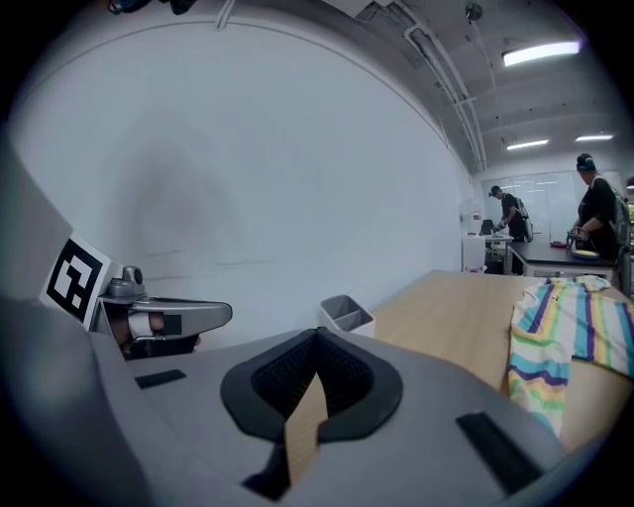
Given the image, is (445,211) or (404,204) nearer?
(404,204)

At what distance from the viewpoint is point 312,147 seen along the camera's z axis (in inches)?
16.29

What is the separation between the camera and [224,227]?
0.999ft

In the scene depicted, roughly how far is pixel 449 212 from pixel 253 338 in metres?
1.732

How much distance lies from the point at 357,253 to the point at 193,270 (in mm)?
469

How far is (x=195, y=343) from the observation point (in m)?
0.135

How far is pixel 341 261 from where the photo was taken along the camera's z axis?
0.468 meters

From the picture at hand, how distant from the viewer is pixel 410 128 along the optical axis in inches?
31.69

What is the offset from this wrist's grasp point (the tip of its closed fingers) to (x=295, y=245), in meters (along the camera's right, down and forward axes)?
(-0.051, -0.075, 0.286)

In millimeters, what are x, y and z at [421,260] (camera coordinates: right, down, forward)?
(600, 43, 763)

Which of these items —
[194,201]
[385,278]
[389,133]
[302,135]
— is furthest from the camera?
[389,133]

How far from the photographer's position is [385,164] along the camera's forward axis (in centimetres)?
60.1

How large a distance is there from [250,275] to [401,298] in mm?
517

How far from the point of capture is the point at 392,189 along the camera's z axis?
2.032 ft

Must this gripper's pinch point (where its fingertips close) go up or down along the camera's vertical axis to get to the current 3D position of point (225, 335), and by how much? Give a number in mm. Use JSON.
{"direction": "down", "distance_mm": 144}

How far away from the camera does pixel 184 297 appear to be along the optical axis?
0.259 metres

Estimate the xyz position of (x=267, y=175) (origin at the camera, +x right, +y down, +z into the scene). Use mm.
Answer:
(-128, -201, 351)

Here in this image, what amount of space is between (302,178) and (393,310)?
49.2 centimetres

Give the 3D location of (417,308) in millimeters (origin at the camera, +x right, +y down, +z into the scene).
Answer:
(320, 177, 413)

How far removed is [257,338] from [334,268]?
29.2 centimetres

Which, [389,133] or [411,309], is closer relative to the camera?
[411,309]

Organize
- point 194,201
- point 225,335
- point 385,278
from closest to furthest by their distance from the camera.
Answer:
point 194,201
point 225,335
point 385,278

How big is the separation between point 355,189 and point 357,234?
0.527 feet

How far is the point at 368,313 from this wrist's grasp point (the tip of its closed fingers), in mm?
269

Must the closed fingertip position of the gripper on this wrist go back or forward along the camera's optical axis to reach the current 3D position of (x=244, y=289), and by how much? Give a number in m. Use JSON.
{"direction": "forward", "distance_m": 0.221}

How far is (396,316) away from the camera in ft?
1.307

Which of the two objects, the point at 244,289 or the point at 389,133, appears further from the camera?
the point at 389,133
